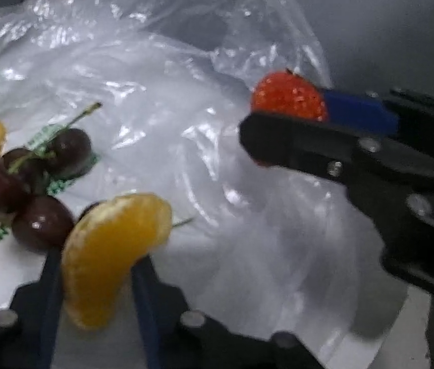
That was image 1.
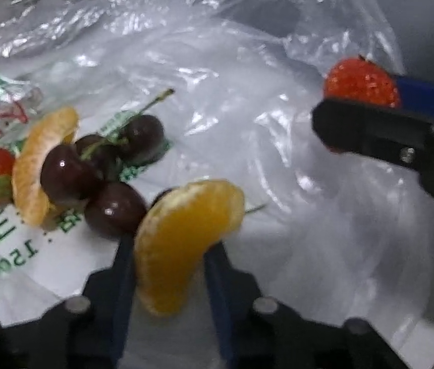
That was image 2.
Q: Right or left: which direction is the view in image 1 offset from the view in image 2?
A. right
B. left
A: A. right
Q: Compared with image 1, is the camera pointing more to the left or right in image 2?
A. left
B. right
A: A. left
